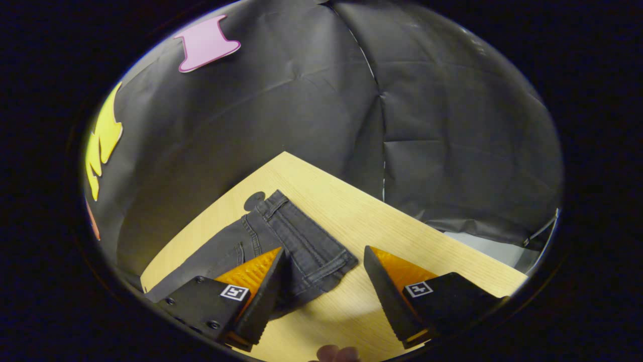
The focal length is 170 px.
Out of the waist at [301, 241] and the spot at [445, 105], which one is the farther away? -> Probably the spot at [445, 105].
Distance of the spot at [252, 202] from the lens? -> 285mm, roughly.
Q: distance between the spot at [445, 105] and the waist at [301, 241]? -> It's about 605mm.
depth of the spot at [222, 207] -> Depth: 314mm.
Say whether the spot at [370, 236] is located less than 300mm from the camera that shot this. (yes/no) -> yes
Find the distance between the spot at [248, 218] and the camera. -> Roughly 231mm from the viewpoint.
